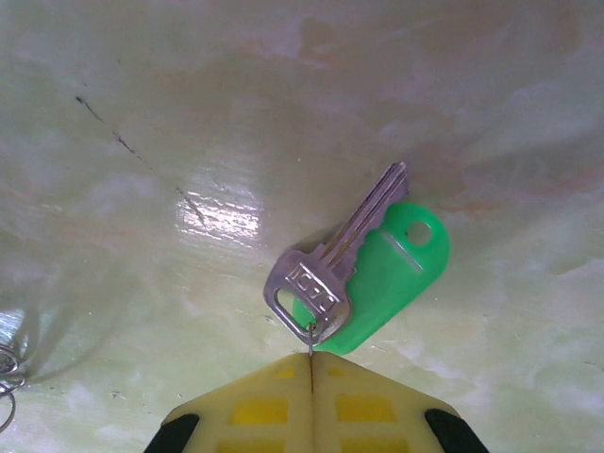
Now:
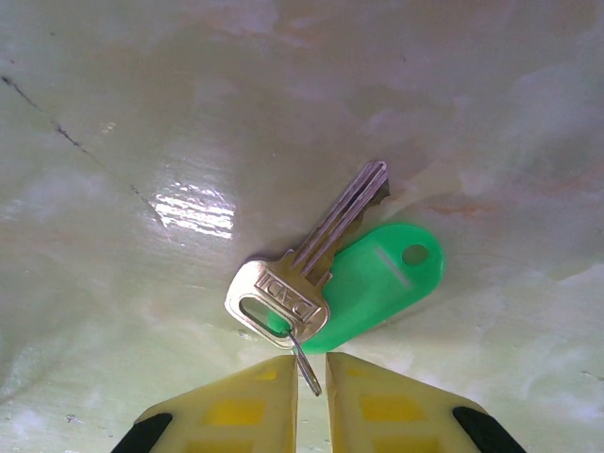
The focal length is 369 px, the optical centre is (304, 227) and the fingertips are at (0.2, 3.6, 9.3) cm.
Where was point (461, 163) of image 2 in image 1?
[464, 166]
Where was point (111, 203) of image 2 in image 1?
[159, 202]
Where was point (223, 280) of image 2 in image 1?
[252, 270]
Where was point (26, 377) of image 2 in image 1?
[80, 354]
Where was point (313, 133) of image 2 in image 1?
[333, 141]
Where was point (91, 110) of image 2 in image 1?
[145, 123]
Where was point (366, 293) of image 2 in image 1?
[382, 283]
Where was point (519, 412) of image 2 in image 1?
[525, 401]
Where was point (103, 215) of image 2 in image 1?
[152, 212]
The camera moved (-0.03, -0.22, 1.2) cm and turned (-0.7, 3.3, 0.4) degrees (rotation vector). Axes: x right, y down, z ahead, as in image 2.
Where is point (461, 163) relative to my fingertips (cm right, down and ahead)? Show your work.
Match in image 1: (464, 166)
Lens distortion: small
With the camera's turn undone = (464, 166) rotated by (0.7, -3.3, -0.4) degrees = (439, 162)
Parallax in x = 439 − 461 = -22 px
Pixels from centre = 439 − 304 = 135 px
Depth = (focal length × move right − pixels from centre × move ahead) / parallax = (369 × (-0.03) − 135 × 1.2) / (-22) = (-11.07 − 162) / (-22) = -173.07 / (-22) = 7.9 cm
Right of the camera = (x − centre x) × depth / focal length = (461 − 304) × 7.9 / 369 = 3.4 cm
Down from the camera = (y − centre y) × depth / focal length = (163 − 227) × 7.9 / 369 = -1.4 cm
Offset = (right, down, depth) − fingertips = (3.4, -1.4, 7.9) − (0.2, 3.6, 9.3) = (3.2, -5.0, -1.4) cm
Would closing now pinch that exact spot? no
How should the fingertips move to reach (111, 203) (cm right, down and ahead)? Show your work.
Match in image 1: (159, 202)
Lens distortion: small
With the camera's turn undone = (159, 202) rotated by (0.7, -3.3, -0.4) degrees = (134, 198)
Parallax in x = 134 − 111 = 23 px
Pixels from centre = 134 − 304 = -170 px
Depth = (focal length × move right − pixels from centre × move ahead) / parallax = (369 × (-0.03) − (-170) × 1.2) / 23 = (-11.07 − (-204)) / 23 = 192.93 / 23 = 8.4 cm
Right of the camera = (x − centre x) × depth / focal length = (111 − 304) × 8.4 / 369 = -4.4 cm
Down from the camera = (y − centre y) × depth / focal length = (203 − 227) × 8.4 / 369 = -0.5 cm
Offset = (right, down, depth) − fingertips = (-4.4, -0.5, 8.4) − (0.2, 3.6, 9.3) = (-4.6, -4.1, -0.9) cm
Would closing now pinch that exact spot? no
